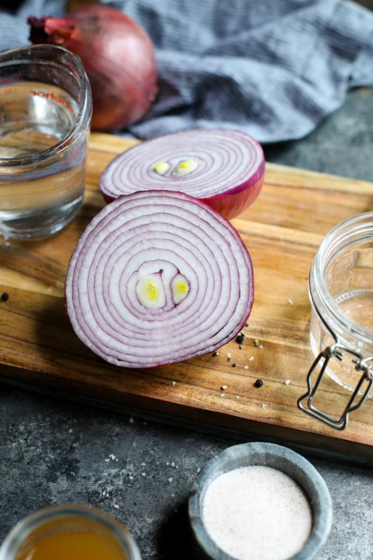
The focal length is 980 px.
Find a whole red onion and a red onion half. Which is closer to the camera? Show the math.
Whole red onion: pixel (107, 61), depth ≈ 57.7 cm
Red onion half: pixel (158, 280), depth ≈ 46.2 cm
Comparison: 46.2 < 57.7
Closer to the camera: red onion half
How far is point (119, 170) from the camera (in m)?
0.520
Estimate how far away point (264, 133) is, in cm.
60.1
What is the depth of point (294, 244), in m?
0.519
